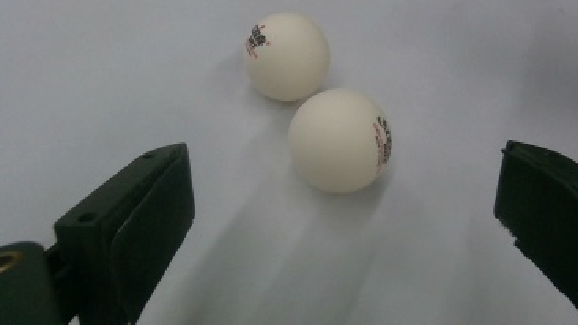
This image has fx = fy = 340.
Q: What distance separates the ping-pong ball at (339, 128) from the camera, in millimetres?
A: 117
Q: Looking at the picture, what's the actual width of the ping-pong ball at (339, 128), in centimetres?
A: 3.7
